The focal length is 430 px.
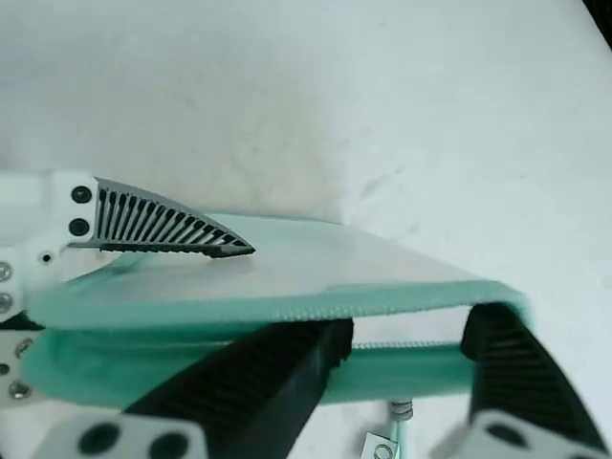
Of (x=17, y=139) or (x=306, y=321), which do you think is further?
(x=17, y=139)

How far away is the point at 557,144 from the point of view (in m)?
0.31

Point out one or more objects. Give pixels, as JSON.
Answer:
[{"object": "pouch", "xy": [335, 273]}]

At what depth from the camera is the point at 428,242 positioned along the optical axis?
0.968ft

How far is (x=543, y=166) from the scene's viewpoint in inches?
11.99

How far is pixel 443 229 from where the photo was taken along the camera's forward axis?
29.6 cm

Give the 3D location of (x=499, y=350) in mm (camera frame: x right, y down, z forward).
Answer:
(42, 27, 98)

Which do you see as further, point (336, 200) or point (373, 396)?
point (336, 200)

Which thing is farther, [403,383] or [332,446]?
[332,446]

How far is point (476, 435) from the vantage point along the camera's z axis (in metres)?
0.07

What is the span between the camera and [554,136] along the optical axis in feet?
1.00

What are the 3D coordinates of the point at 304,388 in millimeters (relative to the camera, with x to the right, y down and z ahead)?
(-3, 37, 102)

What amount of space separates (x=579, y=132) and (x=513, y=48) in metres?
0.08

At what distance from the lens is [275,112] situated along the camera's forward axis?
27.2 cm

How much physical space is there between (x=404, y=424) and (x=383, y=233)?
0.14m

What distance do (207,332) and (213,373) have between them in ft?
0.08

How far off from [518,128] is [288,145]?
162mm

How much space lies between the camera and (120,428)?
74 mm
